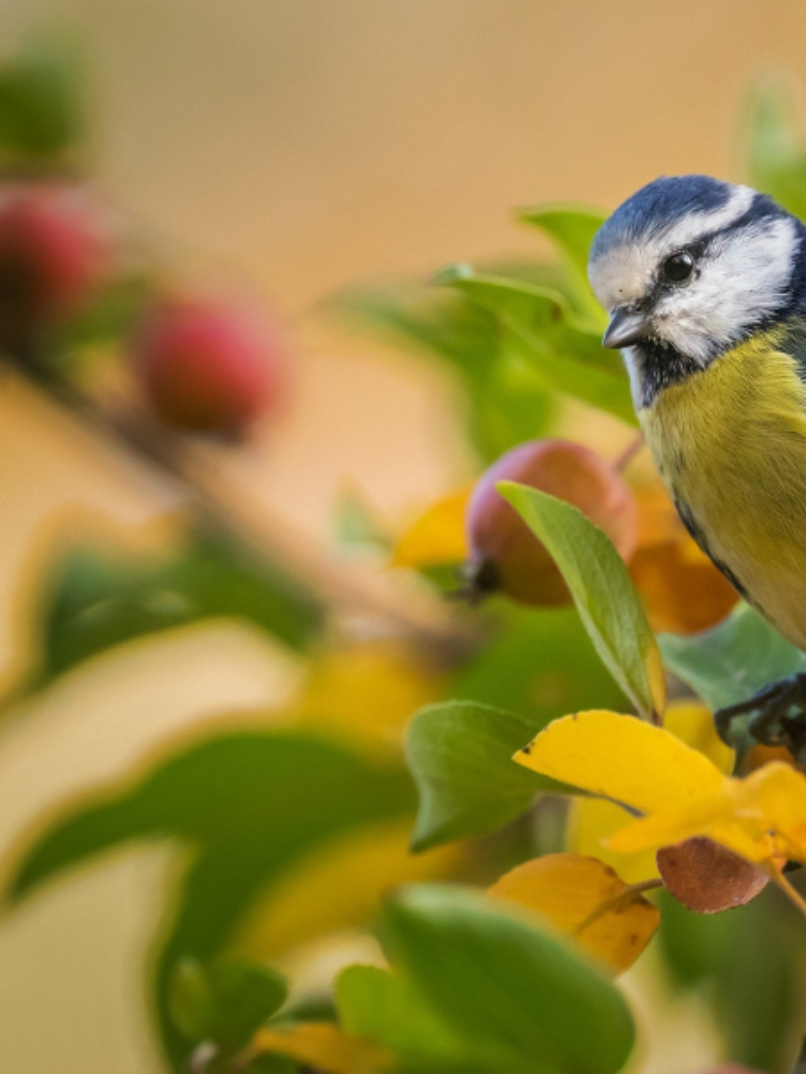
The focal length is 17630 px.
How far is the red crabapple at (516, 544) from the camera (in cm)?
216.2
